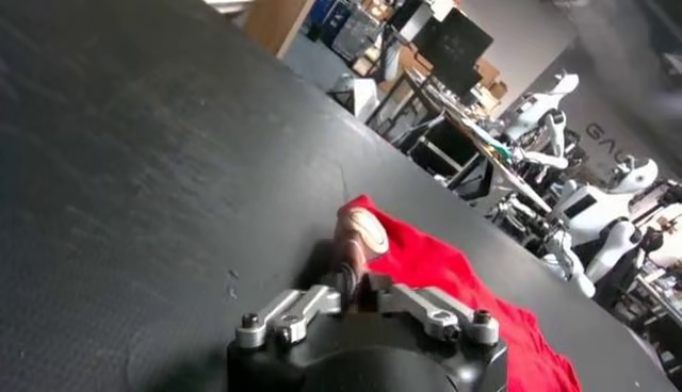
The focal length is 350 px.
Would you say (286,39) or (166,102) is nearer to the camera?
(166,102)

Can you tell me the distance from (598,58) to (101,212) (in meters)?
7.038

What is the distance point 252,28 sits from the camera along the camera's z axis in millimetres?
1077

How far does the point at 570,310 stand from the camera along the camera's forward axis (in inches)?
24.21

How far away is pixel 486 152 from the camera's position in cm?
179.8

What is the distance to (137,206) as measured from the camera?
0.618 ft

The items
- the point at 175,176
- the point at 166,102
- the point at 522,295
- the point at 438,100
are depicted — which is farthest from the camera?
the point at 438,100

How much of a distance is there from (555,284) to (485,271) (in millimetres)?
307

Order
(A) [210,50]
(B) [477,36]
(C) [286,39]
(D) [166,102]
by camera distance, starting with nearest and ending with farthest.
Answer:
(D) [166,102]
(A) [210,50]
(C) [286,39]
(B) [477,36]

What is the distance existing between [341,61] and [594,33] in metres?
3.983

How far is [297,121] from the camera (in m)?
0.426

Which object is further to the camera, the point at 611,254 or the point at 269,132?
the point at 611,254

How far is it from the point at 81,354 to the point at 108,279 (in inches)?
1.30

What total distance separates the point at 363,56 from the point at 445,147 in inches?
109.83

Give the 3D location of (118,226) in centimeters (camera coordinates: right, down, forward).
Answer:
(-11.1, 1.4, 17.2)

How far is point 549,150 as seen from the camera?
8.890 ft

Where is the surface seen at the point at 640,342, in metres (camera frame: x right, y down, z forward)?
(0.688, 0.334, 0.797)

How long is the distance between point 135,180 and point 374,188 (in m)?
0.283

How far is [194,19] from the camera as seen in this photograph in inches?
17.82

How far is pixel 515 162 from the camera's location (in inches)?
103.11

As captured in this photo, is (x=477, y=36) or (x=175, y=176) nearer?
(x=175, y=176)

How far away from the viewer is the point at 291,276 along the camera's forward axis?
8.99 inches

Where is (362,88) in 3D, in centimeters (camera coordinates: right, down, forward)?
(19.7, -101.5, 328.4)
